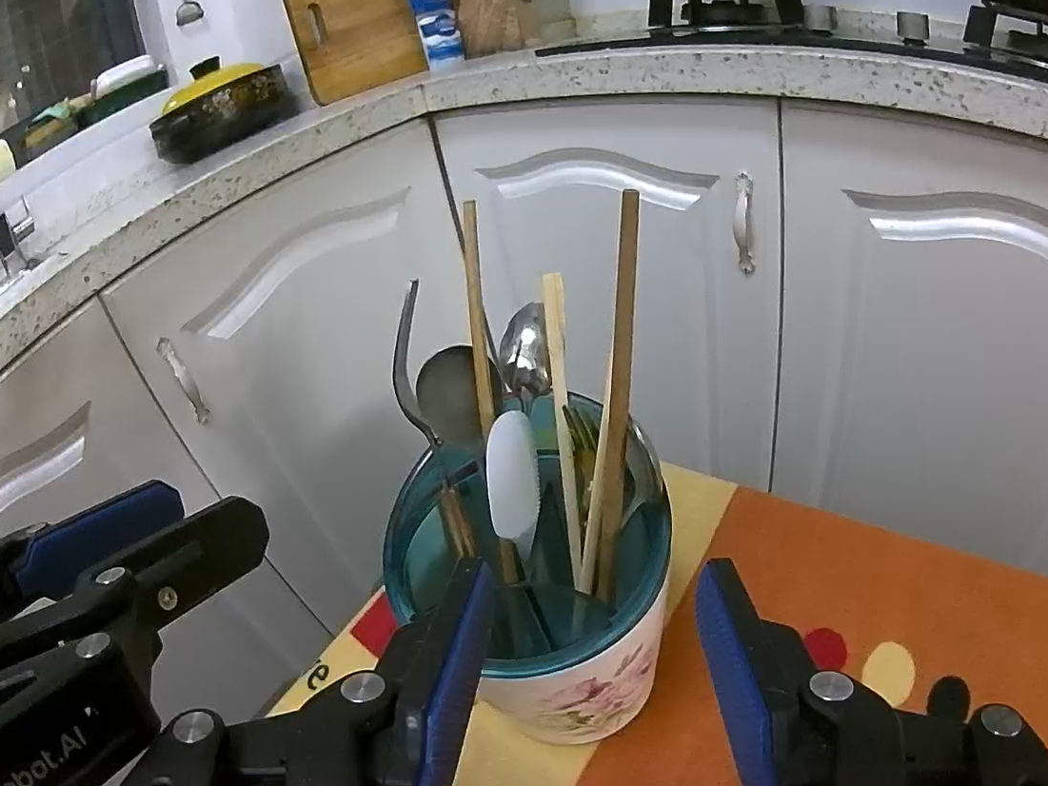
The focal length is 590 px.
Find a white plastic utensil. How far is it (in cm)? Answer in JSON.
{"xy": [511, 475], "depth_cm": 25.3}
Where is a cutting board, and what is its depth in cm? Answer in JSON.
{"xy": [362, 13], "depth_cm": 76.3}
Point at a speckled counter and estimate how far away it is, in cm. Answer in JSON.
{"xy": [600, 75], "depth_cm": 50.2}
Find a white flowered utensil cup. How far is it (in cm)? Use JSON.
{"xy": [581, 689], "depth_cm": 21.0}
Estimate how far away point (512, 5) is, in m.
0.83
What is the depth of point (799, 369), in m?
0.63
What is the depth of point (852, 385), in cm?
59.9
